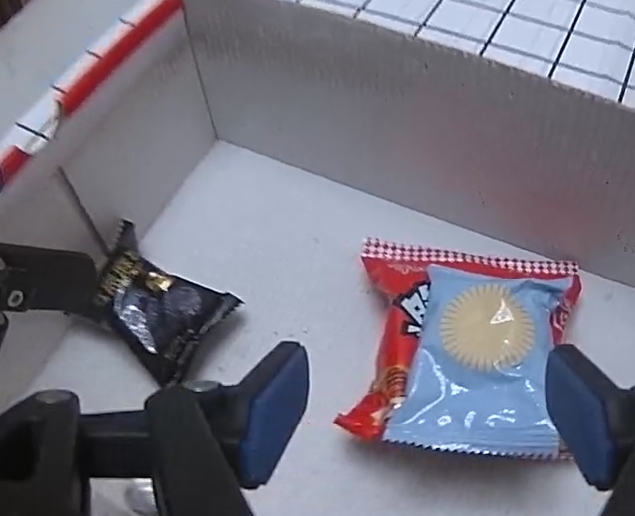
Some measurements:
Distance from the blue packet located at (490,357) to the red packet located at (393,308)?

Approx. 5.2cm.

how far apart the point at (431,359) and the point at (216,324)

Approx. 12.2cm.

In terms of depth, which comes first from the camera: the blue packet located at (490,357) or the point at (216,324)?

The blue packet located at (490,357).

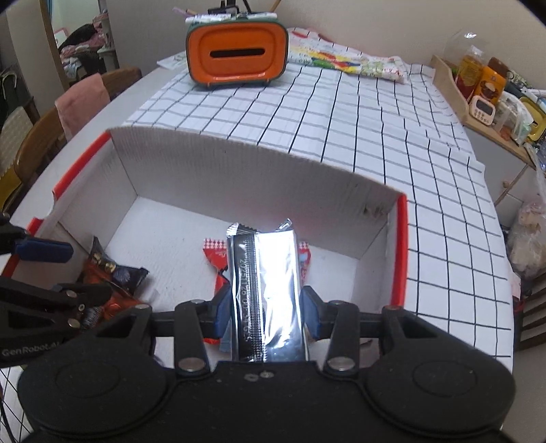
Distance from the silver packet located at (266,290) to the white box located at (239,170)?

Approx. 11.6cm.

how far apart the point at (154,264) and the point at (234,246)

Approx. 14.4cm.

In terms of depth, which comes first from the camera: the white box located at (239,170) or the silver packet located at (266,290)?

The silver packet.

